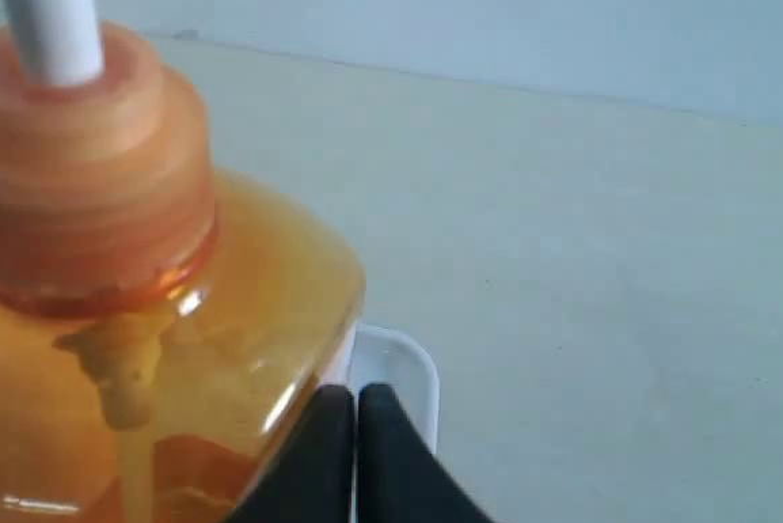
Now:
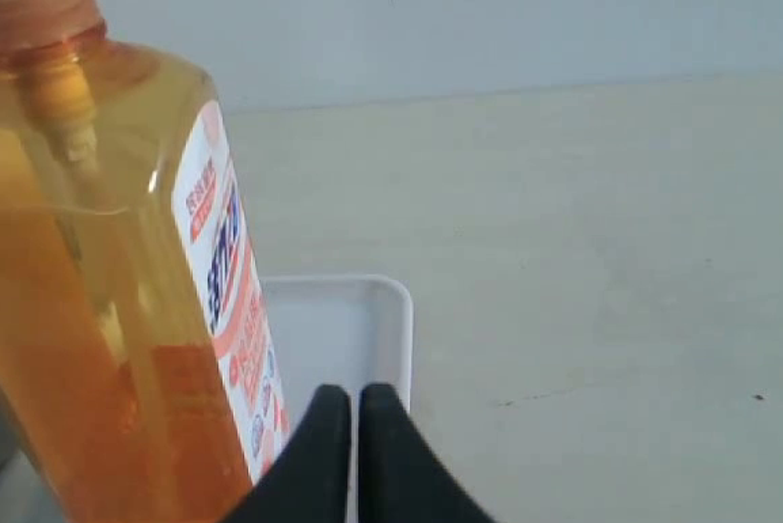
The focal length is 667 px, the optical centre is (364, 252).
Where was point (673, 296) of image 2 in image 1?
[719, 426]
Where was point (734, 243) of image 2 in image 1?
out of view
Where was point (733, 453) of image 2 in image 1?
out of view
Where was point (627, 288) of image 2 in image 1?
[671, 405]
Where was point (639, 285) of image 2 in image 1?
[684, 403]
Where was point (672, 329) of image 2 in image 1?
[716, 471]
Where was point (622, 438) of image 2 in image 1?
out of view
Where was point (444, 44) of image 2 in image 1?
[500, 35]
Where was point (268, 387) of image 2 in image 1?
out of view
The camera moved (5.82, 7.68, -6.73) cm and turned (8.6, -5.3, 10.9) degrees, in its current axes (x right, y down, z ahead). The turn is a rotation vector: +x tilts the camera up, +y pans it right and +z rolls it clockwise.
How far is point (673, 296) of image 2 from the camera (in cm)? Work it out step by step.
Same point in image 1: (719, 426)
Lens distortion: small
With the camera's turn undone = (719, 426) rotated by (-8.6, 5.3, -10.9) degrees = (862, 466)
Parallax in x = 862 - 673 = 189 px
Pixels from centre = 862 - 364 = 498 px
Depth = (focal length * move right - pixels from centre * move ahead) / parallax = (667 * 5.82 - 498 * (-6.73)) / 189 = (3881.94 - (-3351.54)) / 189 = 7233.48 / 189 = 38.3 cm
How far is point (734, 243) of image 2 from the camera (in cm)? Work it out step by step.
Same point in image 1: out of view, so can't triangulate
Depth ~ 42.2 cm
